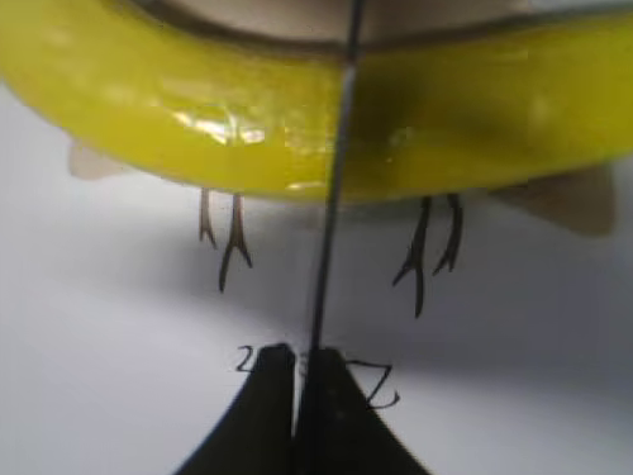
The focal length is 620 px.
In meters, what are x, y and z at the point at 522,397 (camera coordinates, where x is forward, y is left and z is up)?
(0.183, -0.059, -0.046)

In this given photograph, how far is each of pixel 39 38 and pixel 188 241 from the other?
0.07 m

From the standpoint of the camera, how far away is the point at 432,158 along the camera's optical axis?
0.14 m

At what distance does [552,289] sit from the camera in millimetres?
178

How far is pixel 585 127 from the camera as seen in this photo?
0.14 metres

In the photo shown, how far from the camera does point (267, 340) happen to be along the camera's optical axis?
180 millimetres

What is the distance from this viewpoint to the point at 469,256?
0.579 ft

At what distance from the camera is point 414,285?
17.8cm

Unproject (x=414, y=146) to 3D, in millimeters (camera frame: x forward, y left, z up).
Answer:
(138, -21, 20)

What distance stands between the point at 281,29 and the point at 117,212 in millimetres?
68

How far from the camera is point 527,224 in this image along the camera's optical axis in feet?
0.57

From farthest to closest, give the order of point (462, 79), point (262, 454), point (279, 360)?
point (462, 79) → point (279, 360) → point (262, 454)

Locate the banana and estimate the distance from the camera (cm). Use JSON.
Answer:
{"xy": [195, 109], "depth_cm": 13.6}

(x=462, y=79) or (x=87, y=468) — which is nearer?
(x=462, y=79)

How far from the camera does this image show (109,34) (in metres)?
0.14

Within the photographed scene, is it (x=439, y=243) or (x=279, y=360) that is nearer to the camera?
(x=279, y=360)

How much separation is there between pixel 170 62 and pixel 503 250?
0.10m

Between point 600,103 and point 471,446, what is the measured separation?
10.2cm
